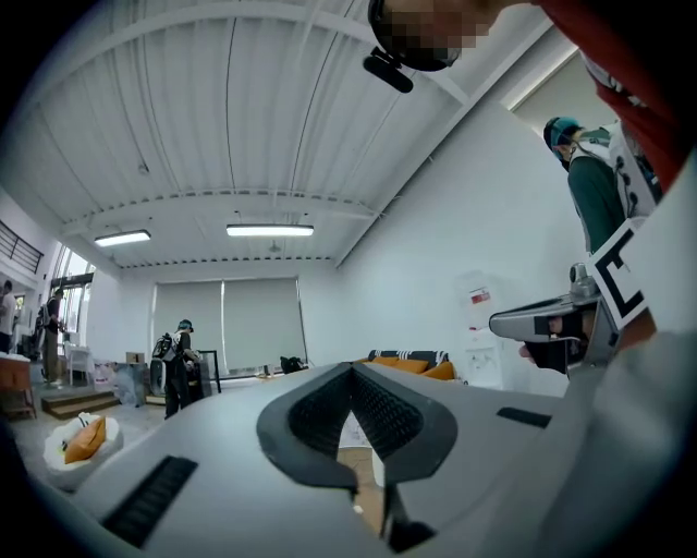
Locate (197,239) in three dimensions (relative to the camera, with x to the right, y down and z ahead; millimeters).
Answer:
(-2875, -763, 2449)

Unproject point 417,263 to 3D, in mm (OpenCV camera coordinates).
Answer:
(869, -199, 1961)

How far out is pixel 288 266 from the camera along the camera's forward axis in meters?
3.579

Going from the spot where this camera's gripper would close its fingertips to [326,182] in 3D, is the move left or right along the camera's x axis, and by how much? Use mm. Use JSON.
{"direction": "left", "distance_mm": 304}

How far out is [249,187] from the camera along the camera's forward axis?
1.799 m

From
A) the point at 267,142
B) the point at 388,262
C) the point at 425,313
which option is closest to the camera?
the point at 267,142

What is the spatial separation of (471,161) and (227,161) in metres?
2.555

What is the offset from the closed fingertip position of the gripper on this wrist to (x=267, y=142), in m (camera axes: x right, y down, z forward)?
(-0.829, -1.447, 1.176)

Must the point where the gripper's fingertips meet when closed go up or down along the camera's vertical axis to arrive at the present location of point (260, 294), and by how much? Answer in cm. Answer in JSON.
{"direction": "down", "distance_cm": 28.2}

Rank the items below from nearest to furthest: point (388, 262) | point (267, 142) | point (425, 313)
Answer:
1. point (267, 142)
2. point (425, 313)
3. point (388, 262)

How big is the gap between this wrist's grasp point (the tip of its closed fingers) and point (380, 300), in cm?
260.5

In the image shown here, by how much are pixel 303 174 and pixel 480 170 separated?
196.3 centimetres

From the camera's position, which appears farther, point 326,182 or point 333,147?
point 326,182

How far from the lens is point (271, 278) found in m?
3.408

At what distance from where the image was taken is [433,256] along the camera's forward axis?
5.723 ft

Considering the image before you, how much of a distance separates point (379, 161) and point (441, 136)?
785 mm

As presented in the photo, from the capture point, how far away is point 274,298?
3.353 m

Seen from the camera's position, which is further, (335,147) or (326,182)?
(326,182)

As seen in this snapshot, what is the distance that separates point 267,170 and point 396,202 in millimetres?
1793

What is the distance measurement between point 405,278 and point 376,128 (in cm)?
182.9

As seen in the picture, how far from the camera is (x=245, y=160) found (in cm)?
141.2

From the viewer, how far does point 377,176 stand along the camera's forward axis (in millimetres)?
2012

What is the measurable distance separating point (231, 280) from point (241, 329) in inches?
41.35

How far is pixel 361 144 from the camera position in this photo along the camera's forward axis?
1.525 meters

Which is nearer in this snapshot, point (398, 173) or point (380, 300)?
point (398, 173)

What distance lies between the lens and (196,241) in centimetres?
249.0

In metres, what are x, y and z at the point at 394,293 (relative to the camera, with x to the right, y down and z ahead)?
(0.683, 0.215, 2.351)
